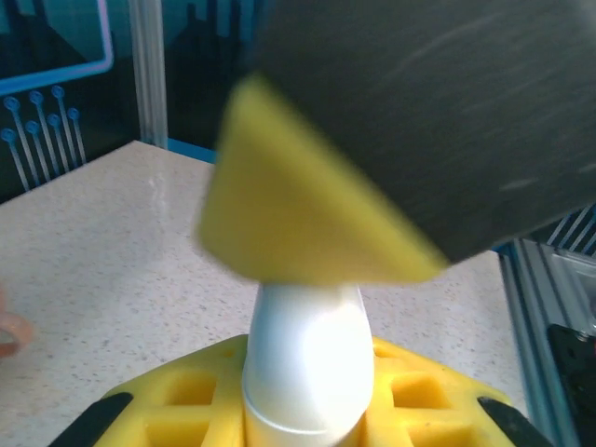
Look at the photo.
Give the range difference of the point at [566, 396] relative to the point at [28, 405].
Answer: Just about 8.1 centimeters.
Give the range difference of the point at [156, 184] relative to the point at [385, 329].
Answer: Just about 18.2 centimeters.
Give the range difference of the point at [523, 366] relative to the white charging case seen at [307, 363].
Answer: Just about 35.6 centimeters.
Give the range difference of the point at [109, 104] relative to the point at [159, 393].
Answer: Just about 58.9 centimeters.
